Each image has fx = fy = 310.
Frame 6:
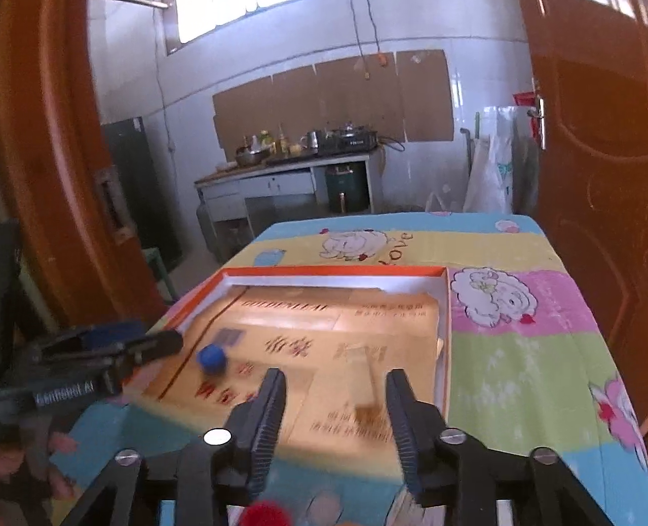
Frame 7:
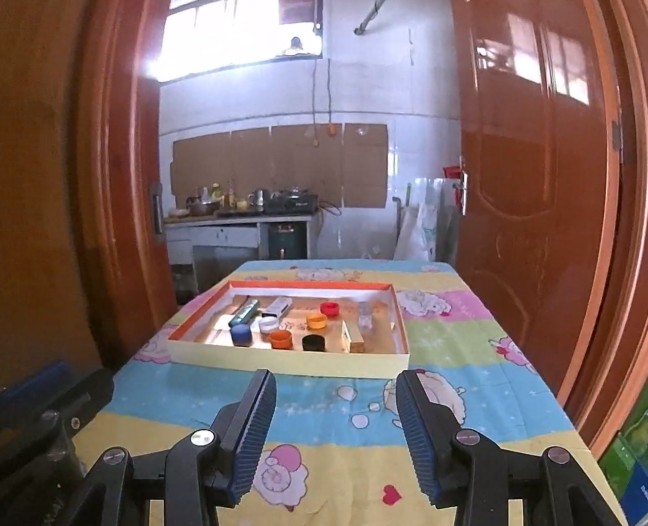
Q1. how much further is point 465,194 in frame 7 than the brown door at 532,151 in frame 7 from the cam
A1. About 0.506 m.

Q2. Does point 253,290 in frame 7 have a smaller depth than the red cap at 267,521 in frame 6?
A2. No.

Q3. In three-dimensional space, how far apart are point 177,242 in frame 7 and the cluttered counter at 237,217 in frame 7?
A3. About 0.518 m.

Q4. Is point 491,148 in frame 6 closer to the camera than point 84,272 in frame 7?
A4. No.

